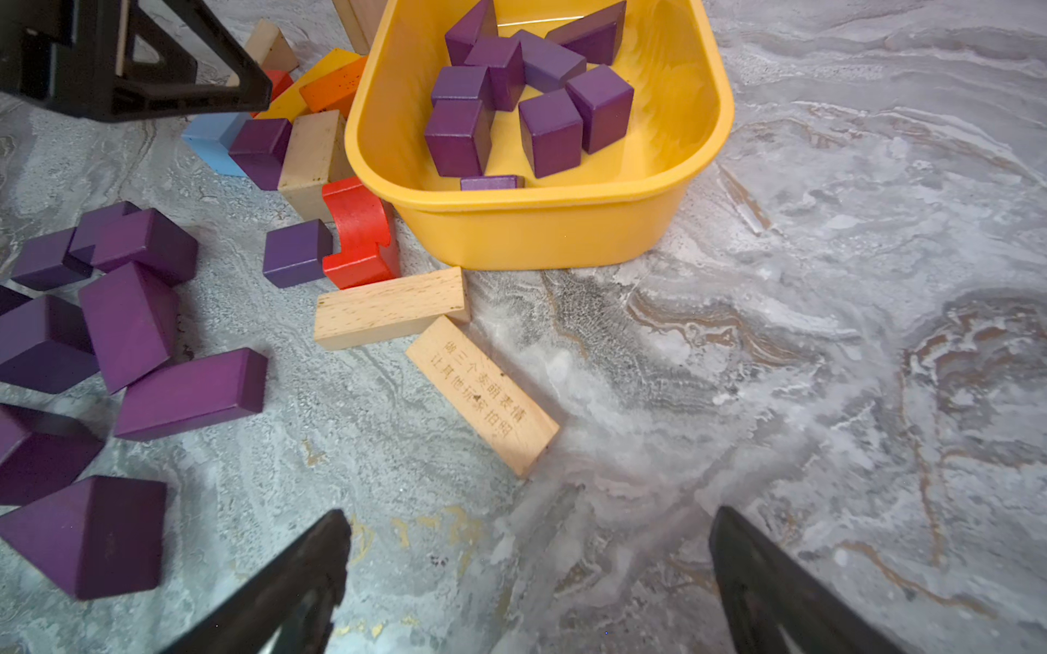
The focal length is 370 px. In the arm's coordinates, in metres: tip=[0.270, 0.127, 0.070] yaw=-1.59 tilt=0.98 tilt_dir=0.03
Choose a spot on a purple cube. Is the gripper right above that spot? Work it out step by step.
Purple cube: pixel (260, 150)
Where the gripper would land: (537, 535)
Gap right in the image ≈ -0.162 m
Gap up in the image ≈ 0.188 m
Image right, in the arm's axes = (cos(yaw), sin(yaw)) = (cos(-1.59), sin(-1.59)) = (-0.019, -1.000)
Image up, in the arm's axes = (-sin(yaw), cos(yaw)) = (1.000, -0.019)
Move = gap right * image right + gap up * image up = -0.162 * (-0.019, -1.000) + 0.188 * (1.000, -0.019) = (0.191, 0.158) m
New position = tip + move = (0.270, 0.127) + (0.191, 0.158) = (0.461, 0.285) m
Length of the move = sqrt(0.191^2 + 0.158^2) = 0.248 m
Lined up (within 0.02 m)? 0.248 >= 0.02, so no
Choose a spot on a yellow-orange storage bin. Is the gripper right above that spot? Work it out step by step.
Yellow-orange storage bin: pixel (539, 231)
Where the gripper would land: (537, 535)
Gap right in the image ≈ 0.004 m
Gap up in the image ≈ 0.105 m
Image right, in the arm's axes = (cos(yaw), sin(yaw)) = (cos(-1.59), sin(-1.59)) = (-0.019, -1.000)
Image up, in the arm's axes = (-sin(yaw), cos(yaw)) = (1.000, -0.019)
Move = gap right * image right + gap up * image up = 0.004 * (-0.019, -1.000) + 0.105 * (1.000, -0.019) = (0.105, -0.006) m
New position = tip + move = (0.270, 0.127) + (0.105, -0.006) = (0.375, 0.121) m
Length of the move = sqrt(0.105^2 + (-0.006)^2) = 0.105 m
Lined up (within 0.02 m)? 0.105 >= 0.02, so no
